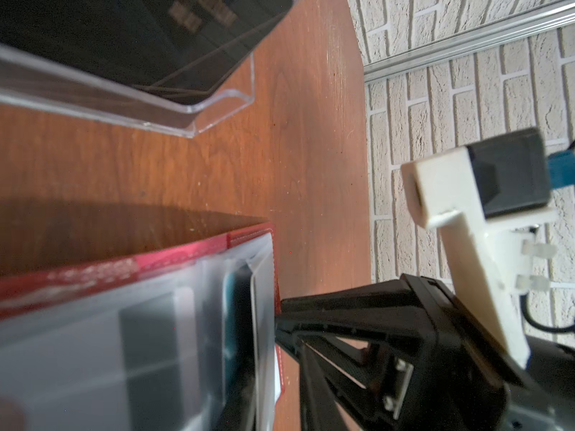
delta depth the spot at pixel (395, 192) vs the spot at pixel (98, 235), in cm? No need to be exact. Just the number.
57
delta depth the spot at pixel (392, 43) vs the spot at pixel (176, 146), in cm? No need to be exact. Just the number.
50
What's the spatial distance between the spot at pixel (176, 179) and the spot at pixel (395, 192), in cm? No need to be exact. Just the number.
63
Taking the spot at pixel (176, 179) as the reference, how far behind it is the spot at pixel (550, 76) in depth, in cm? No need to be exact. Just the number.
43
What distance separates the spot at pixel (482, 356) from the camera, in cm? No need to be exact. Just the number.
10
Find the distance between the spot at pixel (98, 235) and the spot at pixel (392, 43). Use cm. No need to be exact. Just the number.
72
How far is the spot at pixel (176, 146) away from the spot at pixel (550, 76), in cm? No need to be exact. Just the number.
77
